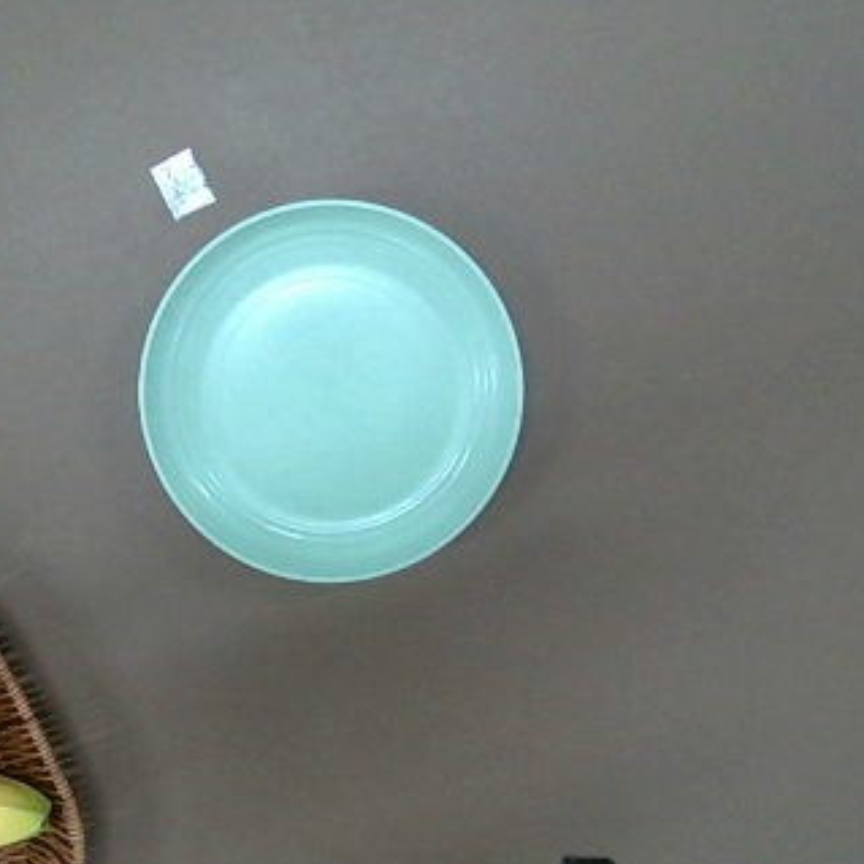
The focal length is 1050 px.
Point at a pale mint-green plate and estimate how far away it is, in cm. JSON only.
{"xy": [331, 361], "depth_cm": 55.6}
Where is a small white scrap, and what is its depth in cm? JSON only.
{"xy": [182, 180], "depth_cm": 54.3}
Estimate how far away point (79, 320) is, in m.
0.556
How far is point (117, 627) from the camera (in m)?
0.586
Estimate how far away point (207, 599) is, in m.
0.584
